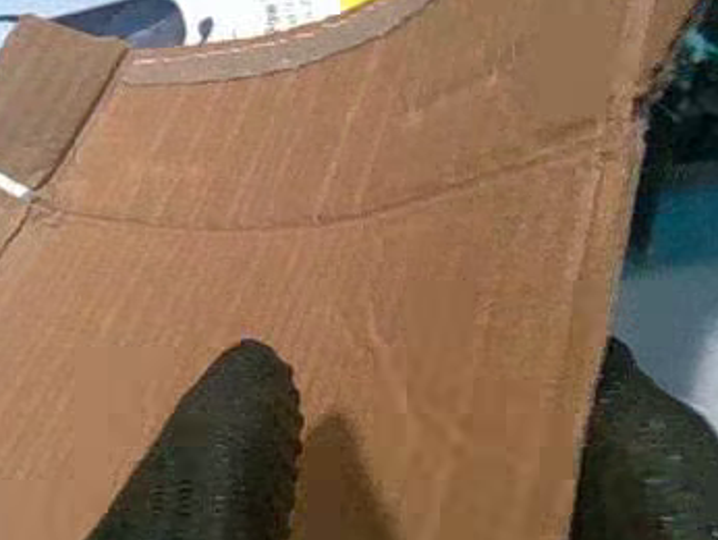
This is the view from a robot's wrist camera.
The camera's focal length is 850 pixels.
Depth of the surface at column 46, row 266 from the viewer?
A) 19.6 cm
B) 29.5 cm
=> A
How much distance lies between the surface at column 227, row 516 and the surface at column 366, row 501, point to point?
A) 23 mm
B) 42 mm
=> B
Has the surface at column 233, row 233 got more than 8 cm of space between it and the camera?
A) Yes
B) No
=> A
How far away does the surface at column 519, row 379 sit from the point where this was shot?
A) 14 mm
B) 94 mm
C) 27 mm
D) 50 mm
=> B
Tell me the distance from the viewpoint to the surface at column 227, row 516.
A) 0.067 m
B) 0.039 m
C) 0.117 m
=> A
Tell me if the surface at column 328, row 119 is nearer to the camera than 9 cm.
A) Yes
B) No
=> B
